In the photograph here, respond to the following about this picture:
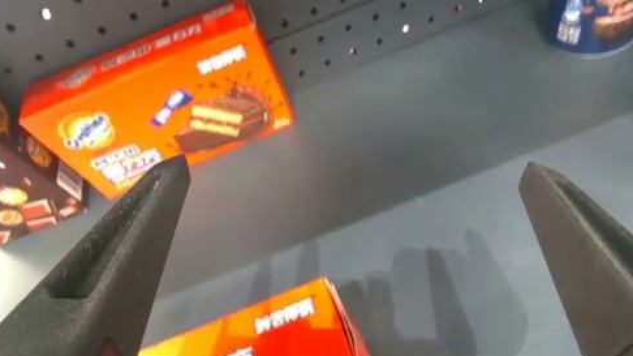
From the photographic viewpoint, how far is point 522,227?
276 mm

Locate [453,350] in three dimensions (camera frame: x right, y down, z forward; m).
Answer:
(0.079, 0.099, 0.241)

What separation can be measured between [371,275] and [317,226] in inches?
2.20

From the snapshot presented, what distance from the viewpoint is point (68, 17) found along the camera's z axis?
0.297m

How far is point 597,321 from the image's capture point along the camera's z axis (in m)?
0.087

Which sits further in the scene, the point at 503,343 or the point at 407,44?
the point at 407,44

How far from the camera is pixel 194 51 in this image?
0.972 ft

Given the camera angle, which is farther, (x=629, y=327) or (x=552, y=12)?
(x=552, y=12)

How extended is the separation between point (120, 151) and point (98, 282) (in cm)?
28.4

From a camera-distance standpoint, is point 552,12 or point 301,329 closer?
point 301,329

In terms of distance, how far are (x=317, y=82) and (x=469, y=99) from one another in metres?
0.135

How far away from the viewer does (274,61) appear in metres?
0.371

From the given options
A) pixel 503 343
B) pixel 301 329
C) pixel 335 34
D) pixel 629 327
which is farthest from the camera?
pixel 335 34

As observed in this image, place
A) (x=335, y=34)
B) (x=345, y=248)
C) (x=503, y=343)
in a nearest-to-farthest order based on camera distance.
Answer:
(x=503, y=343)
(x=345, y=248)
(x=335, y=34)

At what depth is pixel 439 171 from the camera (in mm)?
314

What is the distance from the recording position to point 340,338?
0.157m

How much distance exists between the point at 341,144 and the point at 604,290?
27.3 centimetres

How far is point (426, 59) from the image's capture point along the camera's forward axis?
384 mm

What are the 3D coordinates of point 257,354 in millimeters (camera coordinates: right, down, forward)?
(-22, 66, 158)

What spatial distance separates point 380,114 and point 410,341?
0.185m

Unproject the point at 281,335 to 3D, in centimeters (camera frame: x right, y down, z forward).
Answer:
(-1.3, 6.0, 16.0)

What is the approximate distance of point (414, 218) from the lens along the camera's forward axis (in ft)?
0.973

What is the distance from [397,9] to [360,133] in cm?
11.2
